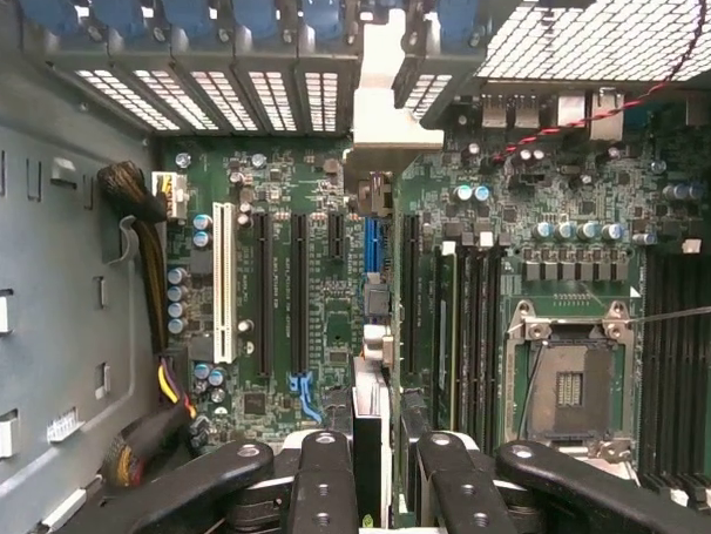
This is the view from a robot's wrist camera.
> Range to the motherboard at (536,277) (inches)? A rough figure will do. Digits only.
10
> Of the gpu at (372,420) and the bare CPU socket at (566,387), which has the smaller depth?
gpu
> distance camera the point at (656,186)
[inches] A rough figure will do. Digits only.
11
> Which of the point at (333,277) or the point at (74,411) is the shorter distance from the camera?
point at (74,411)
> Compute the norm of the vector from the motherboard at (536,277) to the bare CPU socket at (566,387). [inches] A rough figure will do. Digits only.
3
